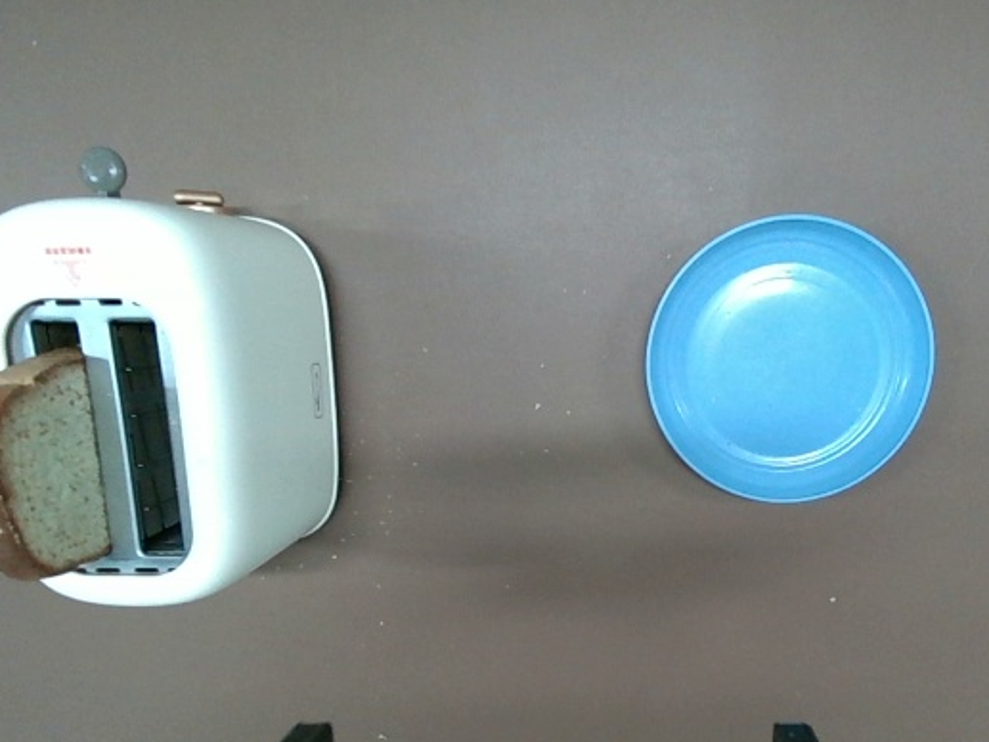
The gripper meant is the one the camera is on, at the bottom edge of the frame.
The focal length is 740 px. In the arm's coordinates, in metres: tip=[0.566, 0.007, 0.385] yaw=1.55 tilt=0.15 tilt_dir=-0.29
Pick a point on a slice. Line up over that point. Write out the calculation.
Slice: at (46, 515)
Going straight down, the gripper lands at: (611, 416)
Gap right in the image ~ -0.270 m
Gap up in the image ~ -0.009 m
Image right, in the arm's axes = (cos(yaw), sin(yaw)) = (cos(1.55), sin(1.55)) = (0.021, 1.000)
Image up, in the arm's axes = (-sin(yaw), cos(yaw)) = (-1.000, 0.021)
Move = gap right * image right + gap up * image up = -0.270 * (0.021, 1.000) + (-0.009) * (-1.000, 0.021) = (0.003, -0.270) m
Target = tip + move = (0.566, 0.007) + (0.003, -0.270) = (0.569, -0.263) m
Distance to move = sqrt(0.003**2 + (-0.270)**2) = 0.270 m
Lined up already (within 0.02 m)? 0.270 >= 0.02, so no
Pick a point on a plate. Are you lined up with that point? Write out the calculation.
Plate: at (791, 339)
Going straight down, the gripper lands at: (611, 416)
Gap right in the image ~ 0.129 m
Gap up in the image ~ 0.056 m
Image right, in the arm's axes = (cos(yaw), sin(yaw)) = (cos(1.55), sin(1.55)) = (0.021, 1.000)
Image up, in the arm's axes = (-sin(yaw), cos(yaw)) = (-1.000, 0.021)
Move = gap right * image right + gap up * image up = 0.129 * (0.021, 1.000) + 0.056 * (-1.000, 0.021) = (-0.053, 0.130) m
Target = tip + move = (0.566, 0.007) + (-0.053, 0.130) = (0.513, 0.137) m
Distance to move = sqrt((-0.053)**2 + 0.130**2) = 0.140 m
Lined up (within 0.02 m)? 0.140 >= 0.02, so no
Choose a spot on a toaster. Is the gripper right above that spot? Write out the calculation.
Toaster: at (190, 301)
Going straight down, the gripper lands at: (611, 416)
Gap right in the image ~ -0.210 m
Gap up in the image ~ 0.093 m
Image right, in the arm's axes = (cos(yaw), sin(yaw)) = (cos(1.55), sin(1.55)) = (0.021, 1.000)
Image up, in the arm's axes = (-sin(yaw), cos(yaw)) = (-1.000, 0.021)
Move = gap right * image right + gap up * image up = -0.210 * (0.021, 1.000) + 0.093 * (-1.000, 0.021) = (-0.097, -0.208) m
Target = tip + move = (0.566, 0.007) + (-0.097, -0.208) = (0.469, -0.201) m
Distance to move = sqrt((-0.097)**2 + (-0.208)**2) = 0.230 m
Lined up (within 0.02 m)? 0.230 >= 0.02, so no
